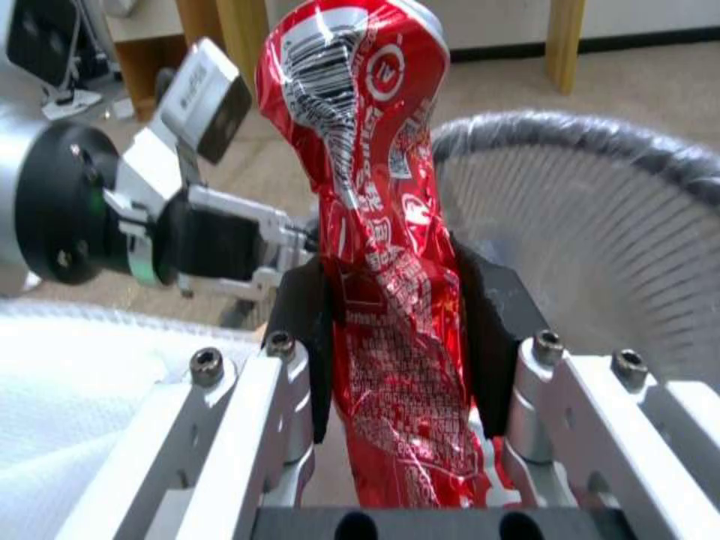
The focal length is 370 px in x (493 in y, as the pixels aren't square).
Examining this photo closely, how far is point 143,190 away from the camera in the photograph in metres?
0.18

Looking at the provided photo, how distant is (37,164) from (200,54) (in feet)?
0.28

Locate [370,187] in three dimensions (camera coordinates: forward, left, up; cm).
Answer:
(9.9, -0.3, 1.7)

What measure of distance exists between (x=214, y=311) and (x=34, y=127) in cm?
58.7

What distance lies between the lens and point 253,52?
1723mm

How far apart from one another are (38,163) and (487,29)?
1943mm

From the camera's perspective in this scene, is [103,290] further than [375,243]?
Yes

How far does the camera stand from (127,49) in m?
1.70

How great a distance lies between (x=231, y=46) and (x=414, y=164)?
1733mm

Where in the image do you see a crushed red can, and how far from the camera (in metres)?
(383,301), 0.098 metres

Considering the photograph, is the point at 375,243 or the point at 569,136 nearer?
the point at 375,243

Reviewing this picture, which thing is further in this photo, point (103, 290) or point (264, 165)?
point (264, 165)

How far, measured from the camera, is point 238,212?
0.18 metres

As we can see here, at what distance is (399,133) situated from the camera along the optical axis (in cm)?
10.3

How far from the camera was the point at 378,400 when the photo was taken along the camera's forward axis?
0.10m

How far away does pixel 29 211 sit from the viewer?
0.567 ft

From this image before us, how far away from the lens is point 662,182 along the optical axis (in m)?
0.10

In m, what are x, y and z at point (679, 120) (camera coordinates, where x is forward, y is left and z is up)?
(1.123, -0.986, 0.349)
